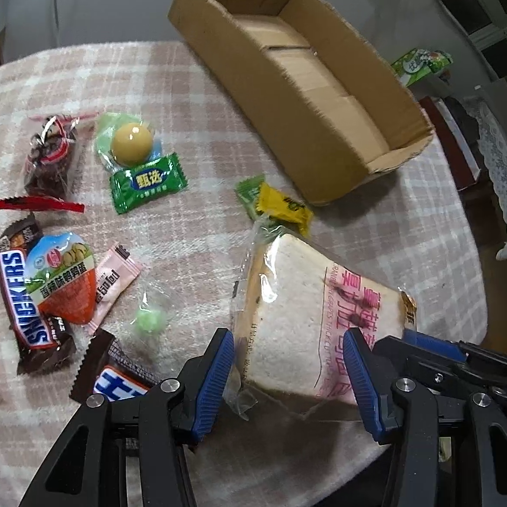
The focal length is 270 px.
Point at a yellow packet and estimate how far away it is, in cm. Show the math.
Pixel: (272, 203)
Edges: (258, 195), (309, 222)
Apparent span = sqrt((309 - 258)^2 + (222 - 195)^2) = 58 px
Real span ≈ 3.9 cm
Depth = focal length * real span / apparent span = 270 * 3.9 / 58 = 18.2 cm
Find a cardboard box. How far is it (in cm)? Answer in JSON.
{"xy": [329, 107], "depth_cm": 23.2}
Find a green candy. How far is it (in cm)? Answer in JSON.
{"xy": [137, 185], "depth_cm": 12.9}
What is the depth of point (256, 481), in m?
0.13
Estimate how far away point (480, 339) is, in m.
0.34
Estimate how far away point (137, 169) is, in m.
0.13
